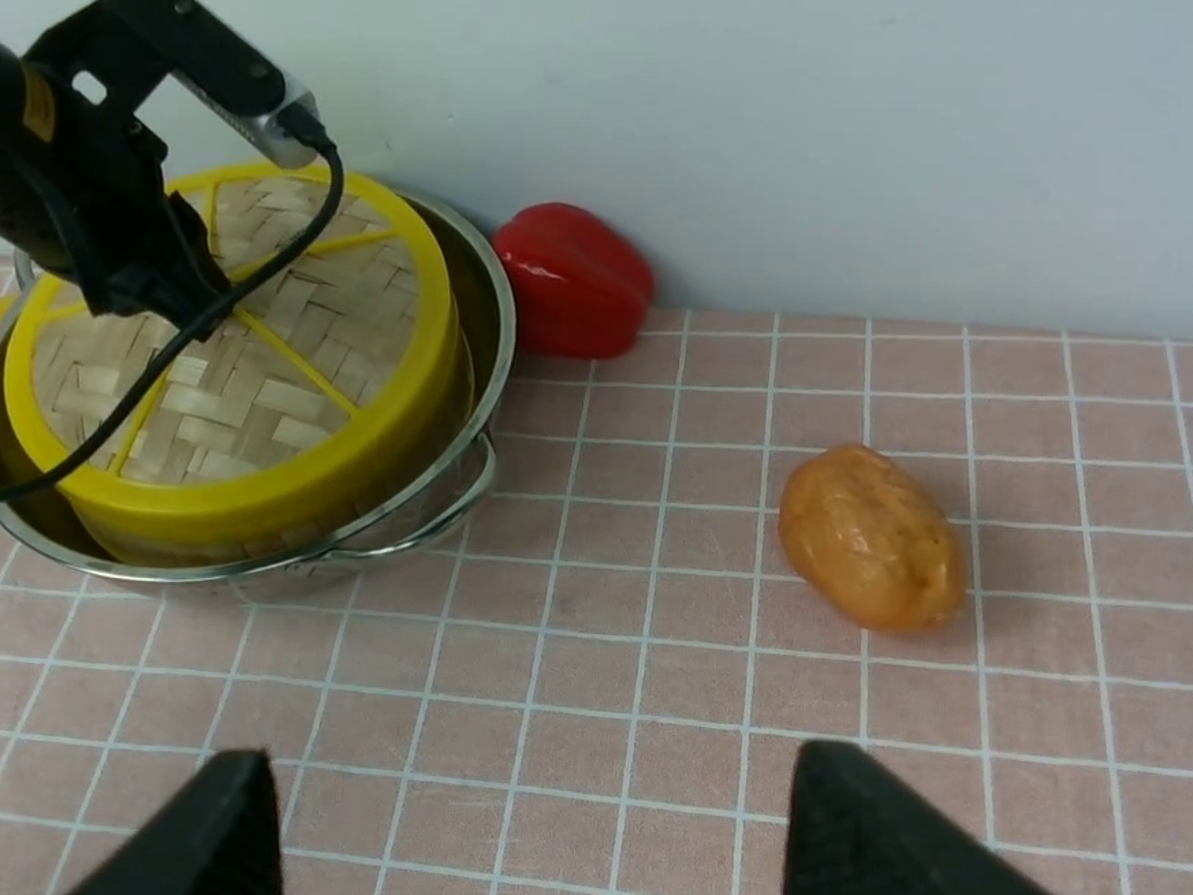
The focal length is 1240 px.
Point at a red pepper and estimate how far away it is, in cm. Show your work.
Location: (577, 268)
Opposite edges: (559, 203), (597, 359)
Apparent span = sqrt((597 - 559)^2 + (359 - 203)^2) = 161 px
Real span ≈ 8.5 cm
Depth = focal length * real span / apparent span = 1240 * 8.5 / 161 = 65.5 cm
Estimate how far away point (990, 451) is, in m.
0.607
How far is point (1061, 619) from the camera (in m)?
0.547
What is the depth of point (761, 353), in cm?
67.0
